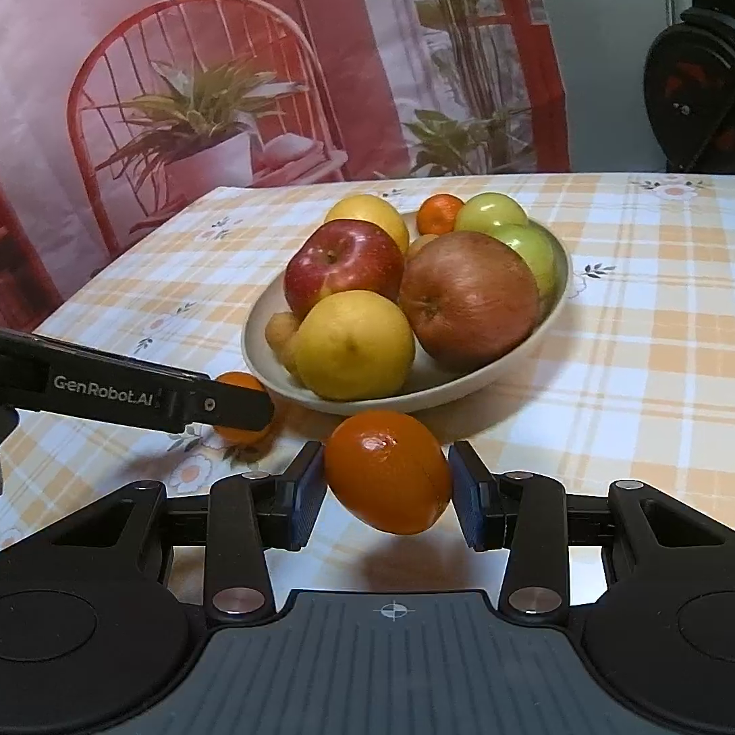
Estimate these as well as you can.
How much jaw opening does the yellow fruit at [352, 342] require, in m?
0.054 meters.
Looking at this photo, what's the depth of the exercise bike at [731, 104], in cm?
89.9 centimeters.
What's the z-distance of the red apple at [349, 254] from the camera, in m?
0.265 meters.
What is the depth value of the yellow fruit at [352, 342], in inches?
8.3 inches.
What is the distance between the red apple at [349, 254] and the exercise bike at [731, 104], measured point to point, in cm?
116.8 centimeters.
